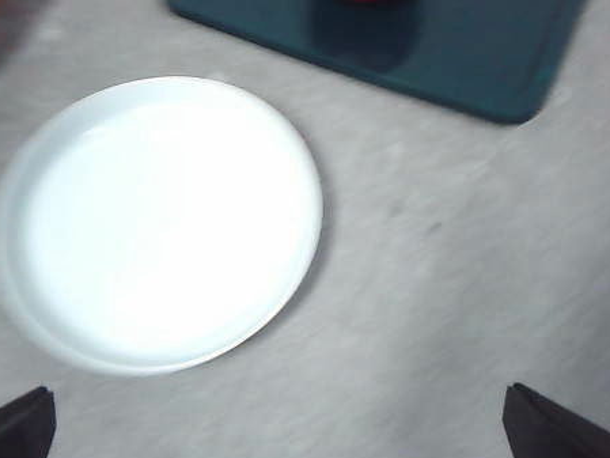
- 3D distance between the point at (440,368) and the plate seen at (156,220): 18.1 centimetres
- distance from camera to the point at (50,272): 34.7 centimetres
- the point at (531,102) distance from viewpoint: 37.5 centimetres
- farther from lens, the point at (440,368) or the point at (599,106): the point at (599,106)
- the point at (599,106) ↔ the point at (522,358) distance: 16.5 centimetres
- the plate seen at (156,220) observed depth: 35.9 centimetres
